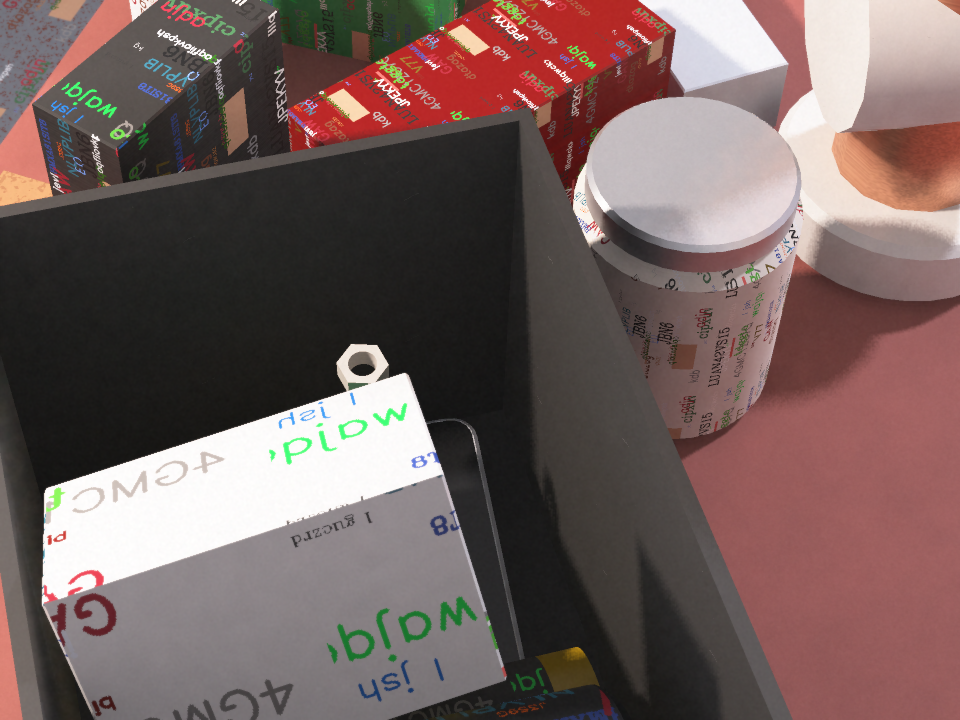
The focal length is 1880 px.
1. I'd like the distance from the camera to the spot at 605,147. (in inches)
28.0 inches
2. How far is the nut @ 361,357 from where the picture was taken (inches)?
26.4 inches
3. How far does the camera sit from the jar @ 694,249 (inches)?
26.9 inches
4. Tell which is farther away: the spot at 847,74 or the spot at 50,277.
The spot at 847,74
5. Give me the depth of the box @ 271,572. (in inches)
20.2 inches
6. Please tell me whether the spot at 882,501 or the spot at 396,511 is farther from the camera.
The spot at 882,501
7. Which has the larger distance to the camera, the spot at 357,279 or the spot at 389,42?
The spot at 389,42
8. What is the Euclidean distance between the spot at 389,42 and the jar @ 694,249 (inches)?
10.6 inches
